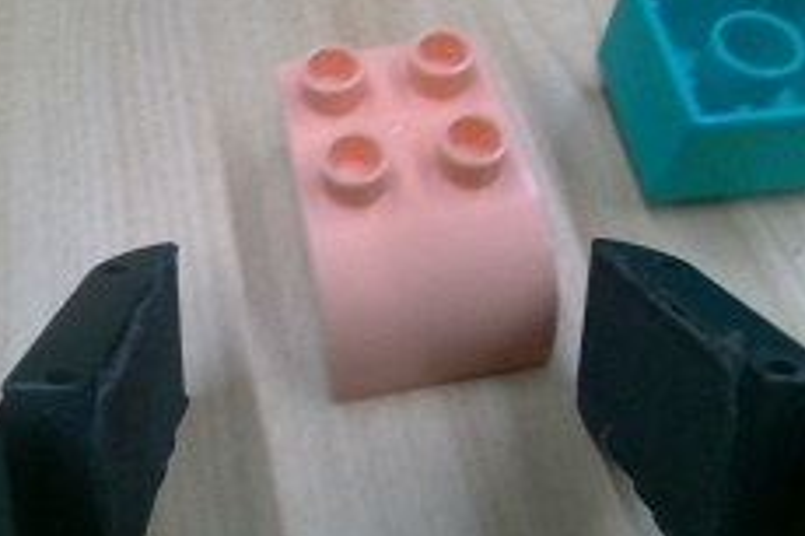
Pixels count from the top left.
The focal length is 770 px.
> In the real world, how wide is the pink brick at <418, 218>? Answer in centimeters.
Just about 3.1 cm.
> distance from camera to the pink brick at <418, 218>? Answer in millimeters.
Approximately 97 mm.
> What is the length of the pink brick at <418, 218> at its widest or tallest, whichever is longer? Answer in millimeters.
close to 49 mm
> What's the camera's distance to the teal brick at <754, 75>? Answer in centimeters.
10.7 cm, roughly.
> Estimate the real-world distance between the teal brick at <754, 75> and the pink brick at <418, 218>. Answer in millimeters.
The distance is about 54 mm.
